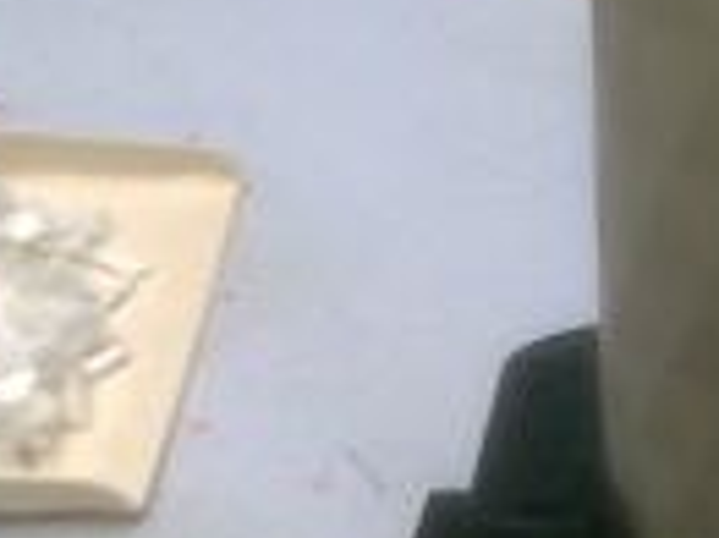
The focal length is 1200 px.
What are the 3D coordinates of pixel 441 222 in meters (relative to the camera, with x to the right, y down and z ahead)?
(0.032, -0.017, 0.448)

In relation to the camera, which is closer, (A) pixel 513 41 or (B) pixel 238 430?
(B) pixel 238 430

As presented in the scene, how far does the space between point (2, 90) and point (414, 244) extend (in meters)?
0.203

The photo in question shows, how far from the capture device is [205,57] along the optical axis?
0.561 m

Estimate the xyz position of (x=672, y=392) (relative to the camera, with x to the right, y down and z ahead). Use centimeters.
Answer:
(2.0, 0.8, 7.3)

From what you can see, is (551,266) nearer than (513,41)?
Yes

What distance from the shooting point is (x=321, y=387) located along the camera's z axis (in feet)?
1.235

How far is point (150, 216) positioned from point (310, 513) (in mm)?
156

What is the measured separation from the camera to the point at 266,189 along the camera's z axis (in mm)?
472

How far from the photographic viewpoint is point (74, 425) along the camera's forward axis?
36.6cm

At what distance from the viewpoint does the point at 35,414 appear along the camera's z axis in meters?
0.361

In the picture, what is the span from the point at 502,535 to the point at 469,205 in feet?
1.256

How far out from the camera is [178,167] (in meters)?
0.458

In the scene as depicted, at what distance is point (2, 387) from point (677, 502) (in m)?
0.314

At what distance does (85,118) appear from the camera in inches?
20.53

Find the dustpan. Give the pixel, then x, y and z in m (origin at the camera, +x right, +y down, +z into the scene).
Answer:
(178, 255), at (-0.058, -0.003, 0.435)

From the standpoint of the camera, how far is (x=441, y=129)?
503 mm
